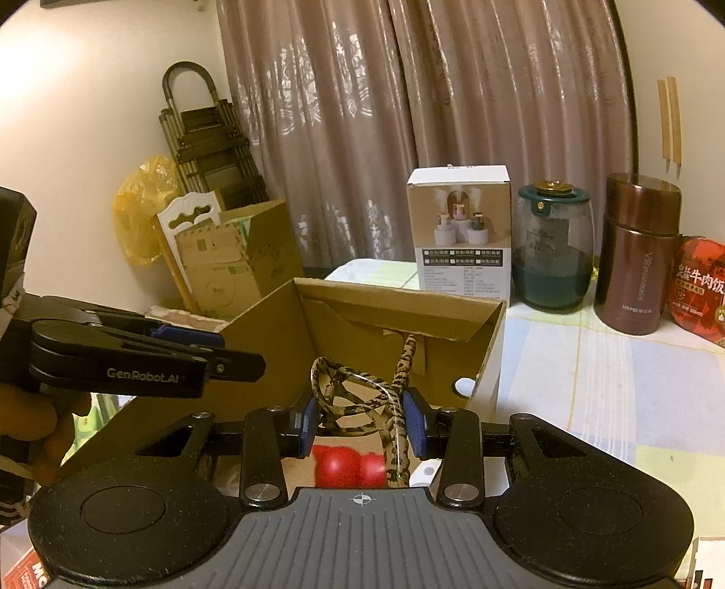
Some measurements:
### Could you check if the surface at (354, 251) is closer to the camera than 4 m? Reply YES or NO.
YES.

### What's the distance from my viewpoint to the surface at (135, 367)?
0.112 m.

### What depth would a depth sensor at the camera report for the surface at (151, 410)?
0.220 m.

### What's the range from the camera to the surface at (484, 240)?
0.411 m.

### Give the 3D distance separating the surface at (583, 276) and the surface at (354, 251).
1.438 m.

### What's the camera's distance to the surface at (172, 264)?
1.217 m.

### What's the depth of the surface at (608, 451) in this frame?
0.229 m.

